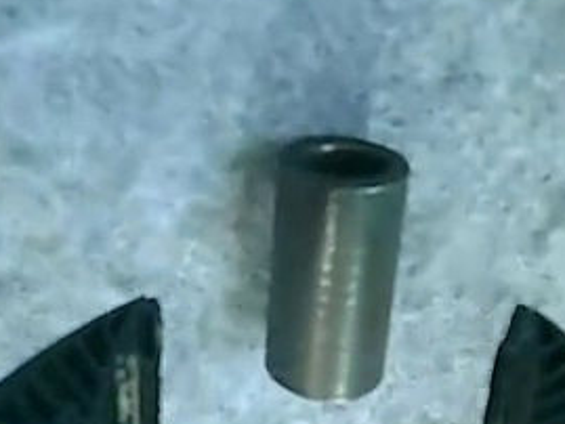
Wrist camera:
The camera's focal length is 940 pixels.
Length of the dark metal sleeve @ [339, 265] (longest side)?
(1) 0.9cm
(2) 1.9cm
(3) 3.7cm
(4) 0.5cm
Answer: 3
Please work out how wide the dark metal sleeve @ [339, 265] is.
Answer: 1.7cm
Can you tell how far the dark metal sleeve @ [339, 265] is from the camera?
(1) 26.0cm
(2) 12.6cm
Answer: 2
